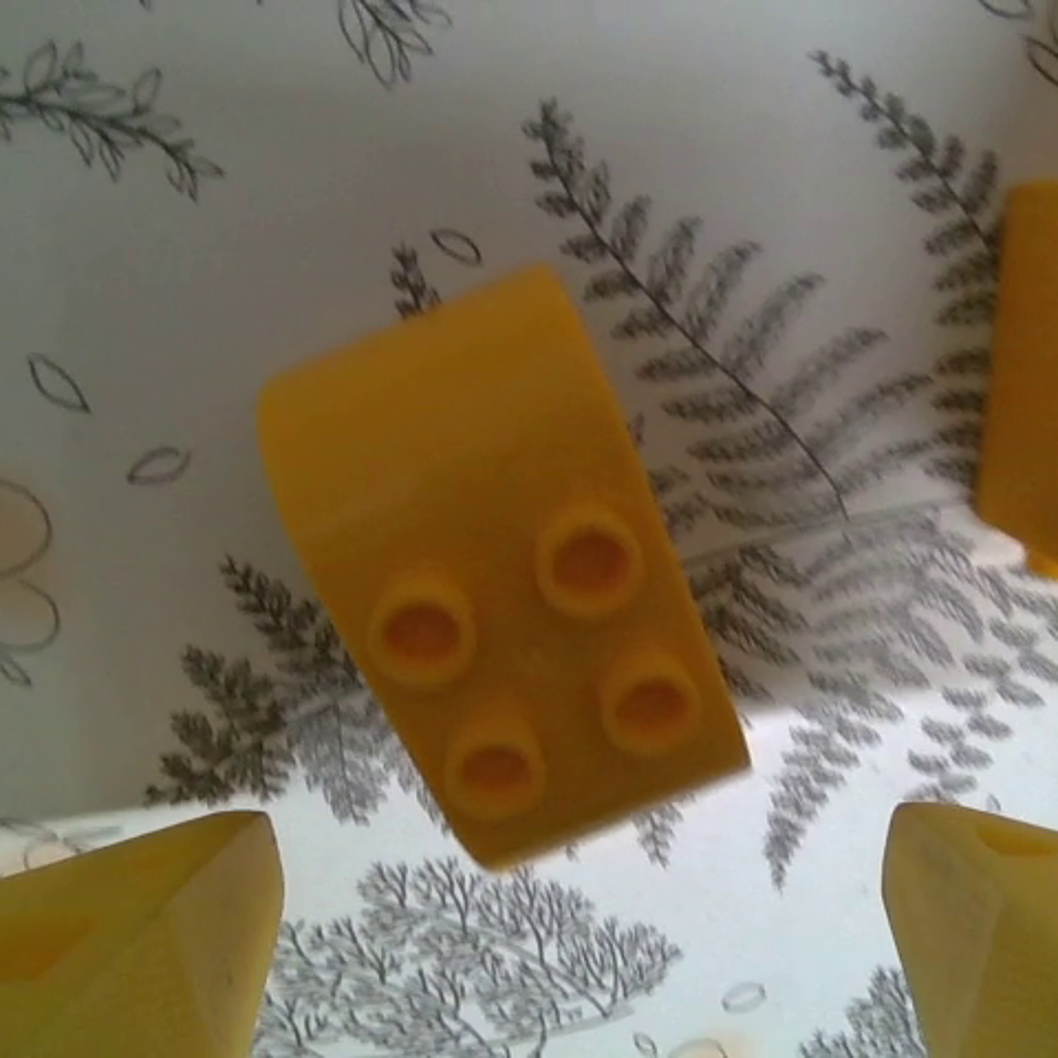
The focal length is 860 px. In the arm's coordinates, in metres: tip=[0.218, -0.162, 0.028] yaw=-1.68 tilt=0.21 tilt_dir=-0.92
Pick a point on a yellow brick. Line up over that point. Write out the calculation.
Yellow brick: at (459, 483)
Where the gripper would land: (583, 844)
Error right in the image ≈ -0.012 m
Error up in the image ≈ 0.042 m
Image right, in the arm's axes = (cos(yaw), sin(yaw)) = (cos(-1.68), sin(-1.68)) = (-0.109, -0.994)
Image up, in the arm's axes = (-sin(yaw), cos(yaw)) = (0.994, -0.109)
Move = error right × image right + error up × image up = -0.012 × (-0.109, -0.994) + 0.042 × (0.994, -0.109) = (0.043, 0.007) m
New position = tip + move = (0.218, -0.162) + (0.043, 0.007) = (0.261, -0.155) m
Distance to move = √(0.043² + 0.007²) = 0.044 m
Lined up to begin with (within 0.02 m)? 0.044 ≥ 0.02, so no
